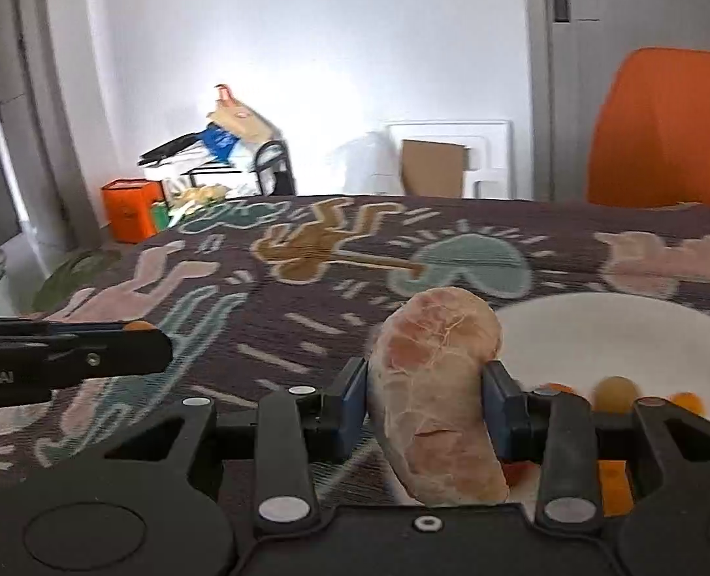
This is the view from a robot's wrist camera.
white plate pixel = x=644, y=338
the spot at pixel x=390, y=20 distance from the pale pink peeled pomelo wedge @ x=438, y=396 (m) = 1.72
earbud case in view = N.
